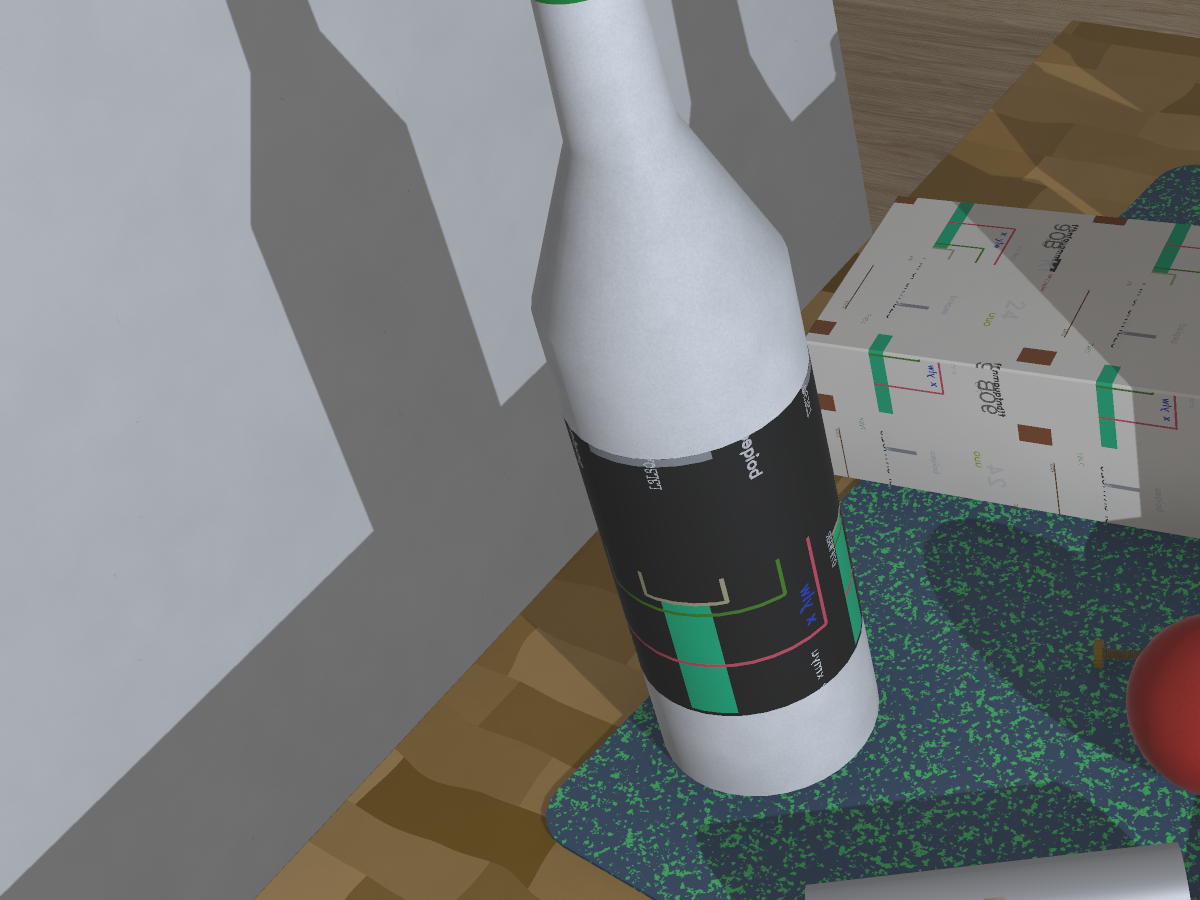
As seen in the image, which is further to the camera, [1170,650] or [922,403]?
[922,403]

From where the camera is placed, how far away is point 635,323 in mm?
554

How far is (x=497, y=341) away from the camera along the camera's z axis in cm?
95.8

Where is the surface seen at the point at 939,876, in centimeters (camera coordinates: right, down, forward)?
(10.1, 12.6, 60.1)

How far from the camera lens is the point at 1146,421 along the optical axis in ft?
2.268

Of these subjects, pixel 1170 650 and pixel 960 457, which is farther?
pixel 960 457

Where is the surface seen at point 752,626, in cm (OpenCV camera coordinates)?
(4.7, 5.4, 62.3)

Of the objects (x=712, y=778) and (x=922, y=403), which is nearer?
(x=712, y=778)

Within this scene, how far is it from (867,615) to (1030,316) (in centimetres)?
12.2

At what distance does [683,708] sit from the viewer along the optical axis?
0.657 meters

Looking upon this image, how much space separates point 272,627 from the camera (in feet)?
2.909

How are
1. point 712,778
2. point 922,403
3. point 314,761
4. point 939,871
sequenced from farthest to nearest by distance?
point 314,761 > point 922,403 > point 712,778 > point 939,871

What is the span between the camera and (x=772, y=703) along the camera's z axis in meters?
0.645

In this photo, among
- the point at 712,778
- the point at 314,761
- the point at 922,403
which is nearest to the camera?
the point at 712,778

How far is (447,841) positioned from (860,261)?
0.268m

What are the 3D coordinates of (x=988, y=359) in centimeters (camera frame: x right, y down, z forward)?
(13.7, -3.2, 71.3)

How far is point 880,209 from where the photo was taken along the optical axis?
249.4 cm

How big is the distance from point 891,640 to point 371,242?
0.989 ft

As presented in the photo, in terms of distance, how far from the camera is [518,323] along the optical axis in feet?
3.172

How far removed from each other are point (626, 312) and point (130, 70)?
11.30 inches

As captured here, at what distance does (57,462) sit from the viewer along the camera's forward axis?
0.771 metres

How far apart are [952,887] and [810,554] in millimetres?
107

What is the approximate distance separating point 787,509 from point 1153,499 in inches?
7.01
